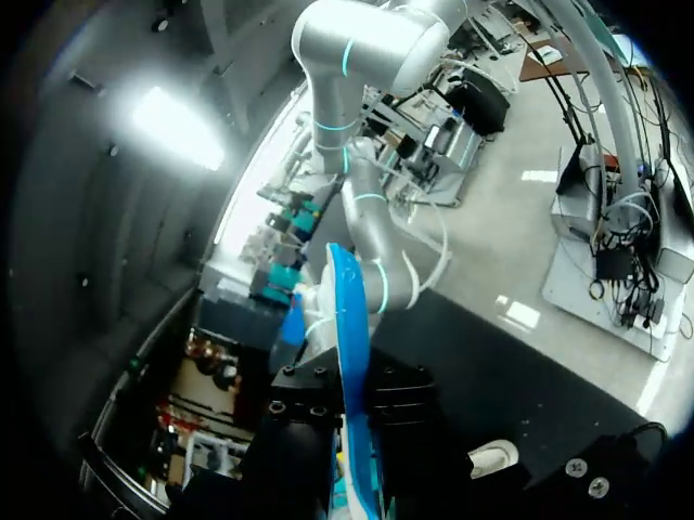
The image puts the insole located at (347, 346) at a depth of 0.09 m.
The estimated depth of the point at (492, 248) from the camera is 1.27 m.
Weighing the point at (378, 108) against the point at (177, 296) for camera distance, the nearer is the point at (378, 108).
The camera is separated from the point at (225, 98) by 2.55 m.
When the point at (241, 441) and the point at (493, 258) are compared by camera distance, the farther is the point at (241, 441).
The point at (324, 229) is at a depth of 2.02 m.
The segment joining the point at (241, 441) and the insole located at (347, 346) has a length of 2.86 m.
